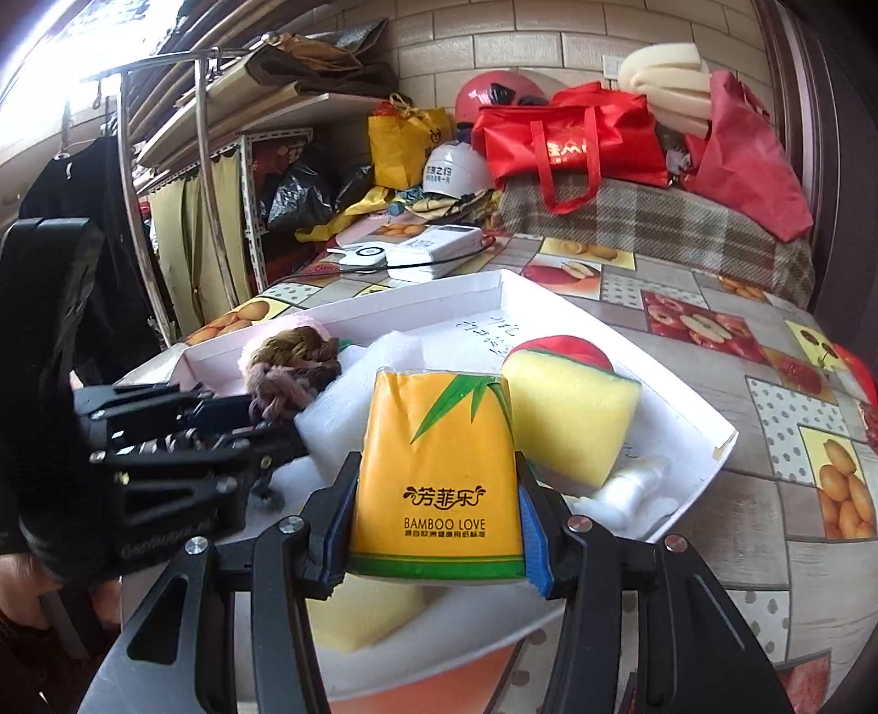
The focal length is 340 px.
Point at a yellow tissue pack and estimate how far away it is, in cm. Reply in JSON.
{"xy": [437, 492], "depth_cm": 9.2}
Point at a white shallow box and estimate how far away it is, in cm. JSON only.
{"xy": [471, 321], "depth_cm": 30.2}
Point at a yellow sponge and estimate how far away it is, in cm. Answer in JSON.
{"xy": [571, 407], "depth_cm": 11.9}
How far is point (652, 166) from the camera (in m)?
0.470
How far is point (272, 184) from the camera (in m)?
0.862
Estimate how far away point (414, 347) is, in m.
0.182
